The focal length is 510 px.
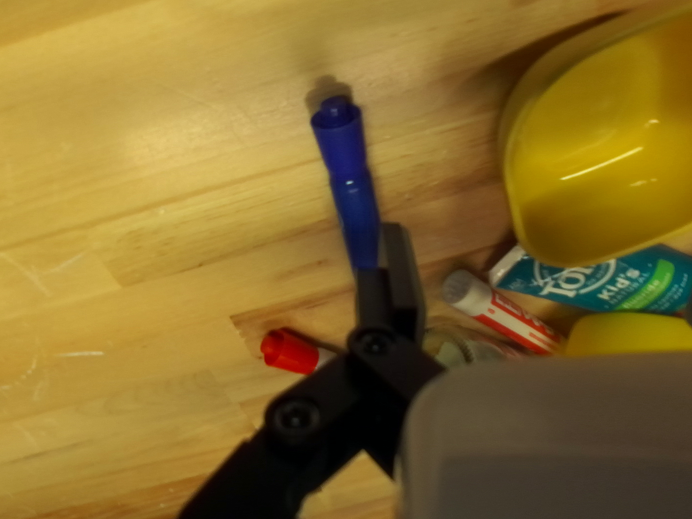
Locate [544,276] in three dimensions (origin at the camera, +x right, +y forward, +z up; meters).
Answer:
(0.093, 0.242, -0.008)

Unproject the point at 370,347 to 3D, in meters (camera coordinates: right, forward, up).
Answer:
(0.005, 0.101, -0.017)

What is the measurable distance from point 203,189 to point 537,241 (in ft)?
0.440

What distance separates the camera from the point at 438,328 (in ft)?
0.880

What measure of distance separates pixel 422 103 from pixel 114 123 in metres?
0.111

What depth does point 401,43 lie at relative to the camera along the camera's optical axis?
17.5 centimetres

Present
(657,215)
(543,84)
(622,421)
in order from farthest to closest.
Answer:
1. (657,215)
2. (543,84)
3. (622,421)

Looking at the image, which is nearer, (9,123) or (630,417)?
(630,417)

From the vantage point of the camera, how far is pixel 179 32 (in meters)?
0.160

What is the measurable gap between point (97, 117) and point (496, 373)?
6.27 inches

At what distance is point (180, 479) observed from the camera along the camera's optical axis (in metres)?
0.346

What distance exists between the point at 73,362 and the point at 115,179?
11.4cm

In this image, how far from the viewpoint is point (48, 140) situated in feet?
0.577

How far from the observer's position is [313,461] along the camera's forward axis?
0.298 ft

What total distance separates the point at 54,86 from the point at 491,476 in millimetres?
173

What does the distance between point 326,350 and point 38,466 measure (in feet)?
0.649

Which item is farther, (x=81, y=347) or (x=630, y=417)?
(x=81, y=347)

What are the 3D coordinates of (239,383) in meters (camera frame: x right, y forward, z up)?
(-0.060, 0.285, -0.070)

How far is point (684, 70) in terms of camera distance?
187 mm

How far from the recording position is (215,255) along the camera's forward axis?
22.2 centimetres

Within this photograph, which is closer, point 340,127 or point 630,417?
point 630,417

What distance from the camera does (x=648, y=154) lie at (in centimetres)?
20.8

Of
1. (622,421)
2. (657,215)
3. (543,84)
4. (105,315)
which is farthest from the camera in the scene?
(105,315)
